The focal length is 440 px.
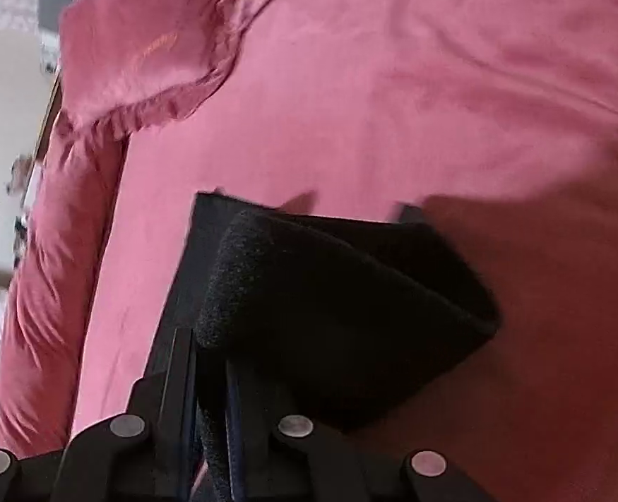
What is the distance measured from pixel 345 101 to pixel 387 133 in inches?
2.62

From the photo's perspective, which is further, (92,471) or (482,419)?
(482,419)

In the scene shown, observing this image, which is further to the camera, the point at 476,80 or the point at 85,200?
the point at 85,200

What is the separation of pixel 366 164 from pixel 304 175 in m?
0.082

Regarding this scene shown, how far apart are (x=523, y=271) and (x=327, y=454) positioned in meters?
0.178

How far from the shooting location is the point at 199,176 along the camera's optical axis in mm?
589

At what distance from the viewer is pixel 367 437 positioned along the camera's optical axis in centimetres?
26.7

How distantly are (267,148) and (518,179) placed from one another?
0.291 metres

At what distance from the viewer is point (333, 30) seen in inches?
15.39

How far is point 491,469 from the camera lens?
0.646 feet

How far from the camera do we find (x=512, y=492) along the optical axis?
0.600ft

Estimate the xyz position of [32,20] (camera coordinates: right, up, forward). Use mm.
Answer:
(-1088, 965, 1340)

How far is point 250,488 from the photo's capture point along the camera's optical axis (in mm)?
68

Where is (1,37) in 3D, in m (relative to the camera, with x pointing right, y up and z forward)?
(-1.944, 1.422, 2.076)

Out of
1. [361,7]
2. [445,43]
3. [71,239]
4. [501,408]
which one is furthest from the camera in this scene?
[71,239]

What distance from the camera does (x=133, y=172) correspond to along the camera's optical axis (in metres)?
0.900

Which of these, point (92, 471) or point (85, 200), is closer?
point (92, 471)

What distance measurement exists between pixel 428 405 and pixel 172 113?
68.2 cm

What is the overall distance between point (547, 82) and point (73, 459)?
0.266 metres

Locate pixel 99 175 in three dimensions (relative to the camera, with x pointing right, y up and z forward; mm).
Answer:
(-512, 187, 978)

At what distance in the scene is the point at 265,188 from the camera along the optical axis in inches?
17.21

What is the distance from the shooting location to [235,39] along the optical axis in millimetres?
593

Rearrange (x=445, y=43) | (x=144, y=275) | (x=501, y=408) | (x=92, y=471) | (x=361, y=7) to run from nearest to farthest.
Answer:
(x=92, y=471) → (x=501, y=408) → (x=445, y=43) → (x=361, y=7) → (x=144, y=275)
